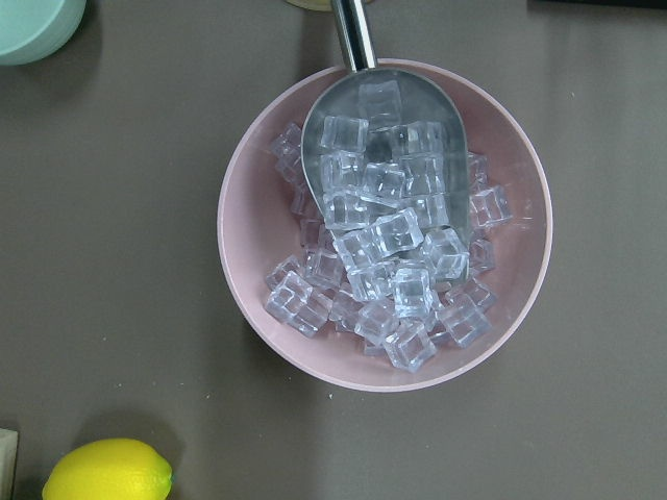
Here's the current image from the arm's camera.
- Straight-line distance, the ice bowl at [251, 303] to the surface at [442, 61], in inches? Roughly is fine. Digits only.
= 10
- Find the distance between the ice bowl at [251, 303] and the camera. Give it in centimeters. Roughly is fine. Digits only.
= 30
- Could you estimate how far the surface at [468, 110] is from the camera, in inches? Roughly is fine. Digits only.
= 12
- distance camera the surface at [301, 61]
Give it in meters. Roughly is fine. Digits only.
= 0.39
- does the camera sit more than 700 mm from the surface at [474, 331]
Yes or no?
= no
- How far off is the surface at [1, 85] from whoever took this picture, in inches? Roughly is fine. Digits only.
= 16
